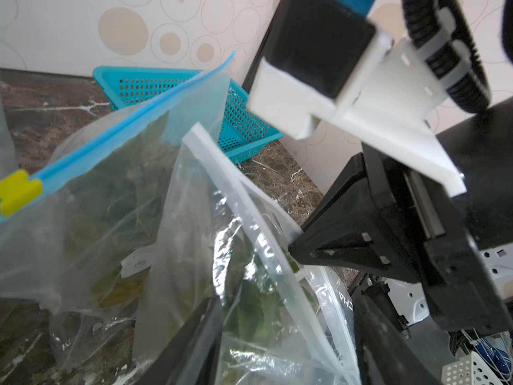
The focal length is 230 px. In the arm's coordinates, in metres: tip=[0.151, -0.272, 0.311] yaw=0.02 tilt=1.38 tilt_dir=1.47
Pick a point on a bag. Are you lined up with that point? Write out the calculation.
Bag: at (225, 231)
Where the gripper would land if lowered straight down: below the picture
Error right in the picture ≈ -0.024 m
Error up in the picture ≈ 0.049 m
Picture right, in the arm's axes = (cos(yaw), sin(yaw)) = (cos(0.02), sin(0.02)) = (1.000, 0.020)
Picture up, in the arm's axes = (-sin(yaw), cos(yaw)) = (-0.020, 1.000)
Move = error right × picture right + error up × picture up = -0.024 × (1.000, 0.020) + 0.049 × (-0.020, 1.000) = (-0.025, 0.049) m
Goal = tip + move = (0.151, -0.272) + (-0.025, 0.049) = (0.126, -0.223) m
Distance to move = √((-0.025)² + 0.049²) = 0.055 m
Lined up (within 0.02 m)? 0.055 ≥ 0.02, so no
